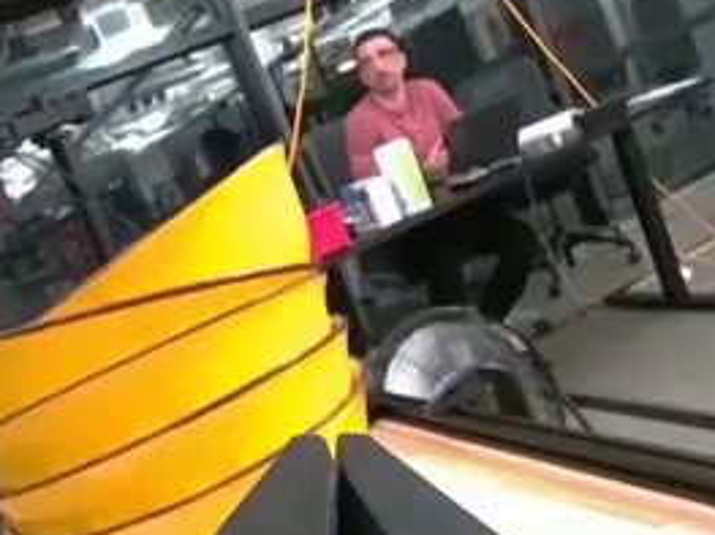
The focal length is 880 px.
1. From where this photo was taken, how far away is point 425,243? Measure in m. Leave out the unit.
3.20
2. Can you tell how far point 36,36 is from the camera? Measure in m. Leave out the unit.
3.57
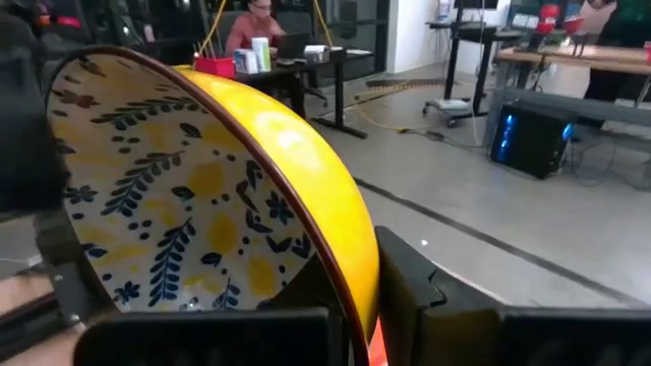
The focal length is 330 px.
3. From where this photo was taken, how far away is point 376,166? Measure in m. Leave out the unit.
2.75
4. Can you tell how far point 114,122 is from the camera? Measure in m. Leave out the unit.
0.12
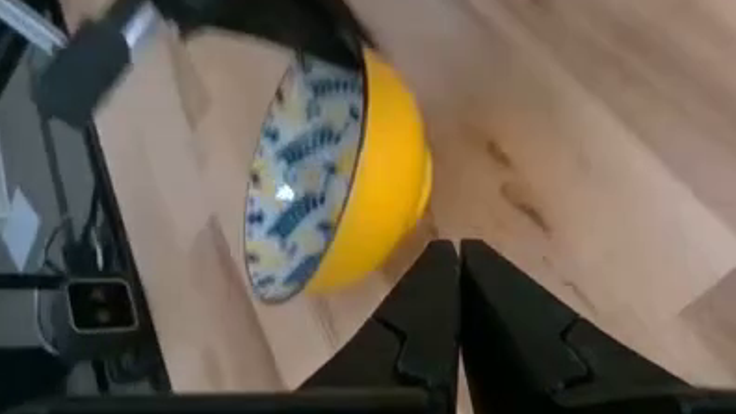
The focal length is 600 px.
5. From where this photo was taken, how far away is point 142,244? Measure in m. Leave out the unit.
0.46
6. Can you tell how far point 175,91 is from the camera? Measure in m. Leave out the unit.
0.47
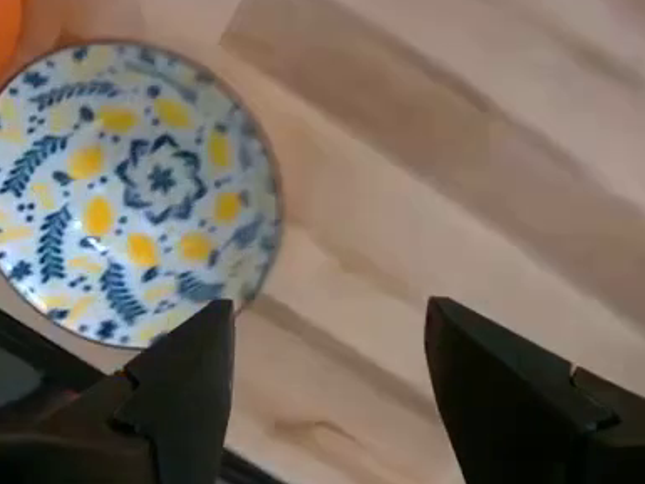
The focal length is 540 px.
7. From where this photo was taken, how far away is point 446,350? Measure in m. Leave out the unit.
0.09
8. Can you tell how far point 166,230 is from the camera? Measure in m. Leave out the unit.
0.25
